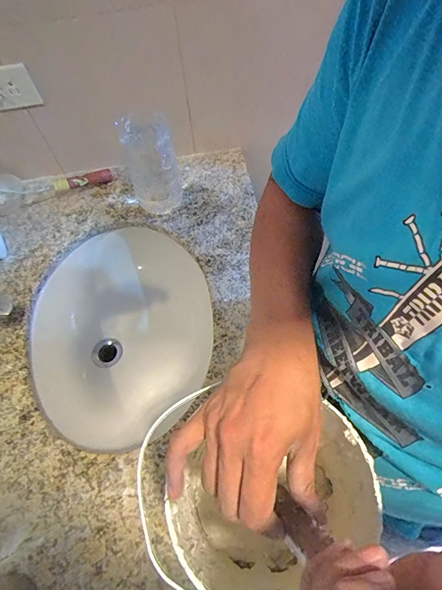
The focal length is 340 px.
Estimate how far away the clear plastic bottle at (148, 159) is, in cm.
65.0
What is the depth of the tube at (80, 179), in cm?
72.2
